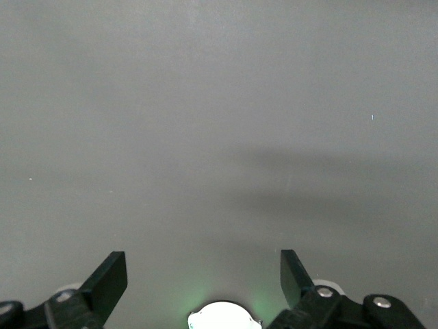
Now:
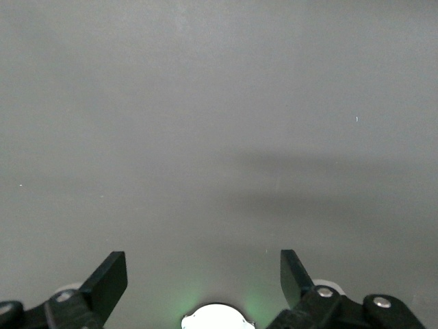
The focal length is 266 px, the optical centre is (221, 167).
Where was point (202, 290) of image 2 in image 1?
[208, 288]
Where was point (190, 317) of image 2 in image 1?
[196, 314]
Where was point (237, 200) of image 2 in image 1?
[247, 198]
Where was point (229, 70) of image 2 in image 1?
[242, 65]
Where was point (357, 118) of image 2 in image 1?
[372, 116]
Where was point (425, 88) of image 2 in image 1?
out of view
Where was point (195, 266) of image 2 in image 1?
[202, 264]
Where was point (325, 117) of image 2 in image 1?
[339, 115]
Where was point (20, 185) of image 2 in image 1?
[29, 178]
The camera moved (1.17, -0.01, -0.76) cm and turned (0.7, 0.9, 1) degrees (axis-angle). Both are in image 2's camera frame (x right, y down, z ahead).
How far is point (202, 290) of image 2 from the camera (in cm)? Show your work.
In image 1: (208, 288)
Lens distortion: small
Without the rotation = (208, 288) rotated by (-0.7, -0.9, -1) degrees = (206, 292)
Parallax in x = 206 - 202 = 4 px, too small to triangulate
Estimated depth ≈ 64.4 cm
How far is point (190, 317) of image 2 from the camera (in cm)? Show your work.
In image 1: (196, 314)
Lens distortion: small
Without the rotation = (196, 314) rotated by (-0.7, -0.9, -1) degrees = (194, 319)
Parallax in x = 194 - 190 = 4 px, too small to triangulate
Estimated depth ≈ 66.1 cm
